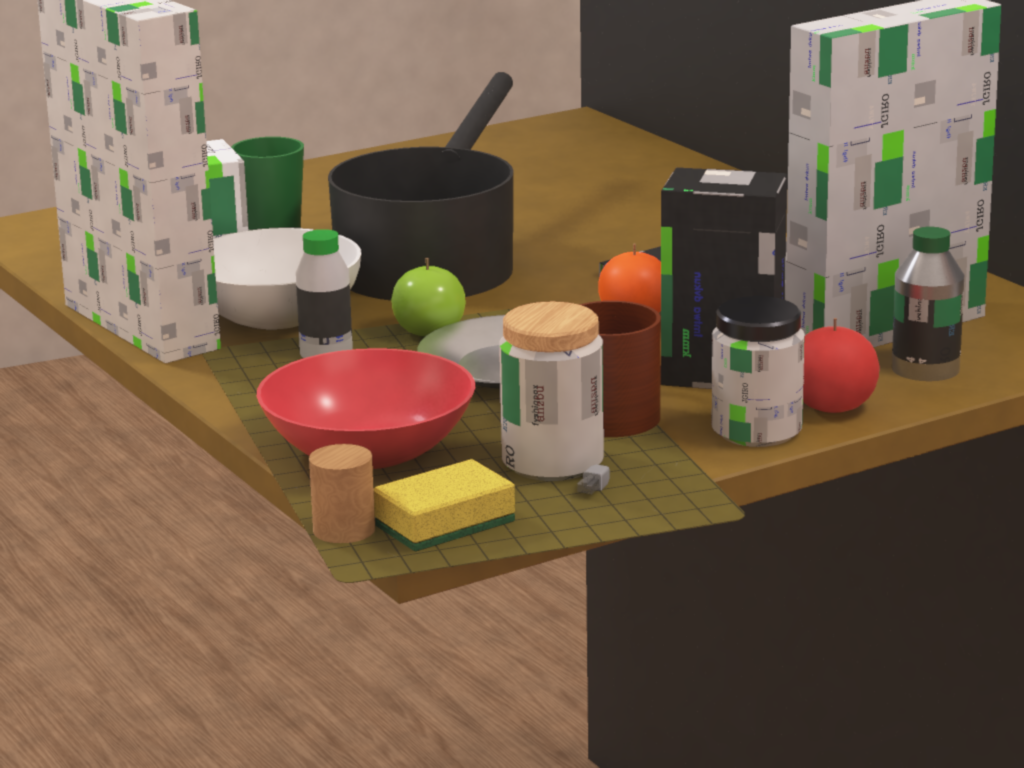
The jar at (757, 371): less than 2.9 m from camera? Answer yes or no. Yes
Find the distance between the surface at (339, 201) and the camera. 2.27 m
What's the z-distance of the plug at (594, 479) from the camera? 1.87 m
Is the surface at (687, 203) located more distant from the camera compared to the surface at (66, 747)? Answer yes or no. No
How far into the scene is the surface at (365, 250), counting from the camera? 2.26 m
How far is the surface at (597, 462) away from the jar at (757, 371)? 0.14 m
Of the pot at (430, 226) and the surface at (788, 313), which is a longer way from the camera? The pot at (430, 226)
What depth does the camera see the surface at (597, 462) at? 1.90 m
